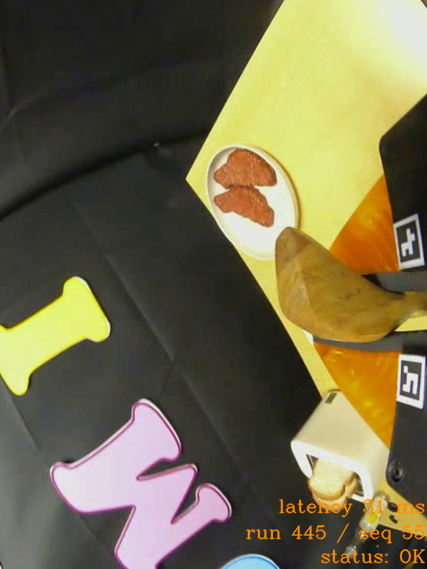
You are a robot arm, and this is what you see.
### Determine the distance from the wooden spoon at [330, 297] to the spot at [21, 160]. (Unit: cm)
A straight line from the wooden spoon at [330, 297] to the spot at [21, 160] would be 83.1 cm long.

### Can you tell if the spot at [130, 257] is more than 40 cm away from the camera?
Yes

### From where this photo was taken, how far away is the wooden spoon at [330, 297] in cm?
The estimated depth of the wooden spoon at [330, 297] from the camera is 9.1 cm.

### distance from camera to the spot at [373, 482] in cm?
In camera coordinates, the spot at [373, 482] has a depth of 35.8 cm.

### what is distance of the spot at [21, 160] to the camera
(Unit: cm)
The spot at [21, 160] lies at roughly 59.1 cm from the camera.

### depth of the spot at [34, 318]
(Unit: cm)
The distance between the lens and the spot at [34, 318] is 58.5 cm.

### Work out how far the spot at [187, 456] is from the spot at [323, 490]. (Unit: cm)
The distance of the spot at [187, 456] from the spot at [323, 490] is about 33.4 cm.

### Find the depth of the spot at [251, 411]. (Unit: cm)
The spot at [251, 411] appears at a camera distance of 66.1 cm.

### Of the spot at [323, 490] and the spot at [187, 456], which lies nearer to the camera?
Measured from the camera, the closer of the spot at [323, 490] and the spot at [187, 456] is the spot at [323, 490].

